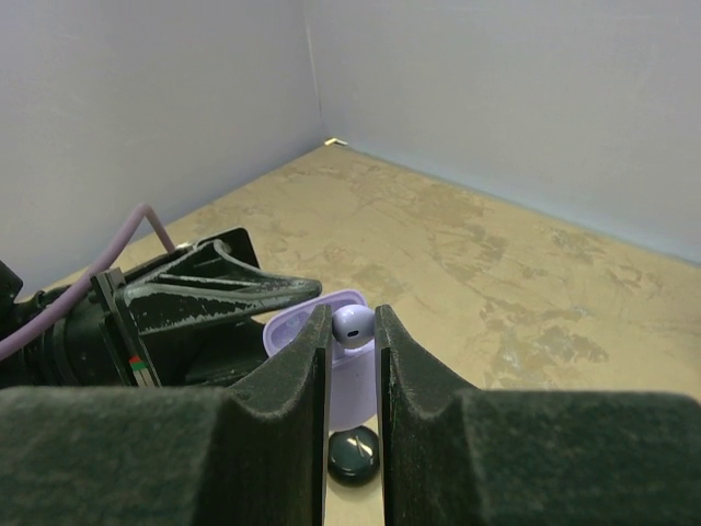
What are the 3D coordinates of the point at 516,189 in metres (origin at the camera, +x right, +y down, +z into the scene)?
(0.234, -0.118, 0.634)

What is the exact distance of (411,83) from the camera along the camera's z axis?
0.676 metres

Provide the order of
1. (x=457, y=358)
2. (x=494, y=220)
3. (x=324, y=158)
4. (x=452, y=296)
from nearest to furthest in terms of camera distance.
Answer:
(x=457, y=358) → (x=452, y=296) → (x=494, y=220) → (x=324, y=158)

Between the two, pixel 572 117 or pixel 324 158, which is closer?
pixel 572 117

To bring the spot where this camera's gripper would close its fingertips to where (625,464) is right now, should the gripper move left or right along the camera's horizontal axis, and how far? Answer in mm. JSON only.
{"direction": "right", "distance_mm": 21}

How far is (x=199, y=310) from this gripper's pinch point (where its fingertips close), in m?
0.072

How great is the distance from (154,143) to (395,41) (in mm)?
403

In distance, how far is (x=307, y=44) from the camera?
784 mm

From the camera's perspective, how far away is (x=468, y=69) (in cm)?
59.6

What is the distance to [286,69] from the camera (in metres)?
0.774

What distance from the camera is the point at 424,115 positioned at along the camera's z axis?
69.0 centimetres

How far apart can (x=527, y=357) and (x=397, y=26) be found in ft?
1.687

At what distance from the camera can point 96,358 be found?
8.27 inches

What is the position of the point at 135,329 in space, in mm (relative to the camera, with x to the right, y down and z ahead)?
(-94, 26, 181)

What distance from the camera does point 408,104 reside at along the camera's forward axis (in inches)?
27.66

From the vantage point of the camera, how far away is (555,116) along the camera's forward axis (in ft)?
1.775

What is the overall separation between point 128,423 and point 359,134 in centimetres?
83.3

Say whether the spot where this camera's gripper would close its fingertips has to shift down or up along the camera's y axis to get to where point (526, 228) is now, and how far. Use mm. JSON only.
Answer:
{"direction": "up", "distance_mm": 69}

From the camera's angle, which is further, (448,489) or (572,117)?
(572,117)

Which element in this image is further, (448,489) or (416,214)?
(416,214)

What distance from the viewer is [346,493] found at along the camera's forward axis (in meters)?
0.330

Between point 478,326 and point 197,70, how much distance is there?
0.567 meters

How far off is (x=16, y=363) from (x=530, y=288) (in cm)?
45.5

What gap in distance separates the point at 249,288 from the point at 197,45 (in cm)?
60.4

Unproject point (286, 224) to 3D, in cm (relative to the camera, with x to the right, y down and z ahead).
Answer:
(-10.6, -6.6, 64.2)

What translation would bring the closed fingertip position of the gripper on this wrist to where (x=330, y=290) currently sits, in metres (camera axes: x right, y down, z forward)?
(-0.032, 0.011, 0.367)

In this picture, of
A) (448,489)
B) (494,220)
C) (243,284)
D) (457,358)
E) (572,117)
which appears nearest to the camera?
(448,489)
